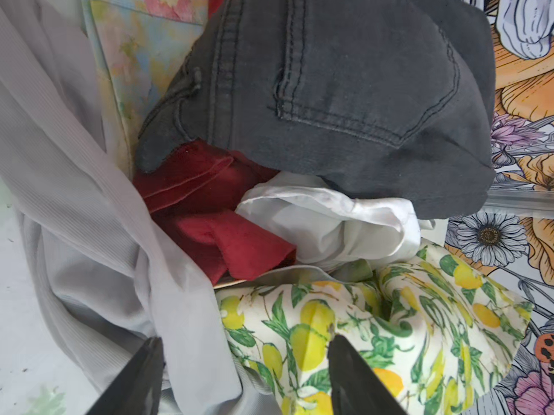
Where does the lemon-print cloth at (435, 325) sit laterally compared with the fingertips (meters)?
Right: 0.108 meters
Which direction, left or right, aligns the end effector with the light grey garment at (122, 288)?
Left
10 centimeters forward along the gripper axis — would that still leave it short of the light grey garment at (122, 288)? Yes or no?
No
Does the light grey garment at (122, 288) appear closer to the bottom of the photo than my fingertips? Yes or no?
No
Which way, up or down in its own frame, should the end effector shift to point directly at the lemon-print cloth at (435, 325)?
Down
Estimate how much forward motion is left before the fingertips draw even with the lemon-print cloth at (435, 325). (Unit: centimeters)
5.0 centimeters
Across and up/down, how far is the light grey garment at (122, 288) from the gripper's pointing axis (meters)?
Left: 0.067 meters, down: 0.028 meters
